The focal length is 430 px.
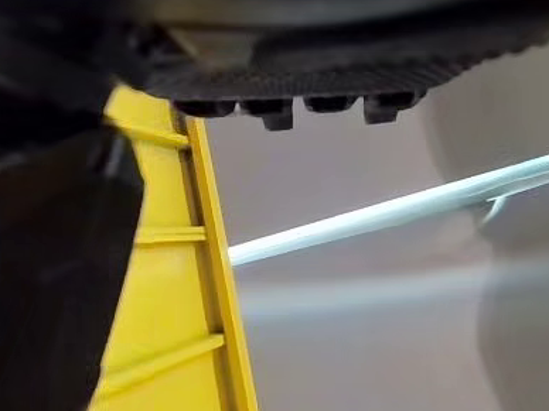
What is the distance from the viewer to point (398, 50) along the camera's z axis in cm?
5.7

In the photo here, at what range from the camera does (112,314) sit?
0.210 feet

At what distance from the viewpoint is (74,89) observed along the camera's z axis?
52 millimetres

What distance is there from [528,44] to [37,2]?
0.061m

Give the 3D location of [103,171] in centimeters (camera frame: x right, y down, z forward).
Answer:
(-2.2, -0.4, 5.4)

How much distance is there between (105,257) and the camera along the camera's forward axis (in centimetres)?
5.8

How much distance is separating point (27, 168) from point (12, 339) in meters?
0.020

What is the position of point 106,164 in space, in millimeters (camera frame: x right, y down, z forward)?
(-22, -5, 54)

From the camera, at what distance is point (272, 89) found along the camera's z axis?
68 mm

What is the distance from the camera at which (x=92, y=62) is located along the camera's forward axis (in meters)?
0.053

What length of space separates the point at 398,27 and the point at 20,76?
4.6cm

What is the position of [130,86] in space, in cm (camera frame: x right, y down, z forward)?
(-2.0, -1.7, 5.9)

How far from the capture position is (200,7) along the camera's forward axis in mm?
48

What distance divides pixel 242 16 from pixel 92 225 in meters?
0.032

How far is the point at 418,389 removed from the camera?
746 mm

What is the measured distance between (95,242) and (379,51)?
46 mm

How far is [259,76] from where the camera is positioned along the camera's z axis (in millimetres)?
63
